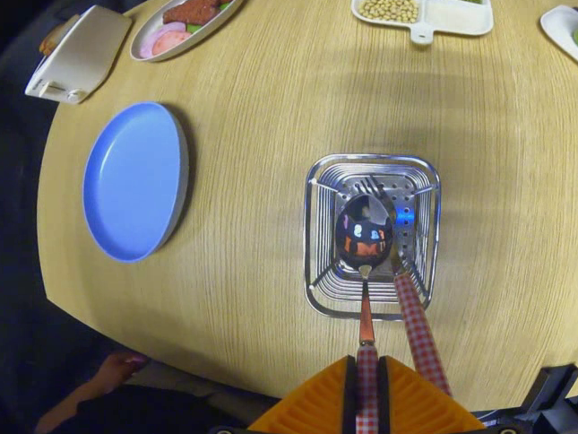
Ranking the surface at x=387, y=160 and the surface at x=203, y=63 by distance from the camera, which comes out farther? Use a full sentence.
Looking at the surface at x=387, y=160 and the surface at x=203, y=63, the one further back is the surface at x=203, y=63.
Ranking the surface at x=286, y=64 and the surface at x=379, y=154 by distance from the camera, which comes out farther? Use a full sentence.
Looking at the surface at x=286, y=64 and the surface at x=379, y=154, the one further back is the surface at x=286, y=64.
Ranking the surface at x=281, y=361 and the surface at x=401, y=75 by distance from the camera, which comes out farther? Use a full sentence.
Looking at the surface at x=281, y=361 and the surface at x=401, y=75, the one further back is the surface at x=281, y=361.
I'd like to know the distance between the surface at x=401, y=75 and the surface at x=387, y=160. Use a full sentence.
The surface at x=387, y=160 lies at a distance from the surface at x=401, y=75 of about 9.7 cm.
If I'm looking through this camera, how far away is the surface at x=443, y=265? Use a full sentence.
The surface at x=443, y=265 lies at roughly 21.3 cm from the camera.
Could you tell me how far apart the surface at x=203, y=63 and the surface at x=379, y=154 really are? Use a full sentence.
Measured in 3D, the distance from the surface at x=203, y=63 to the surface at x=379, y=154 is 25.7 cm.
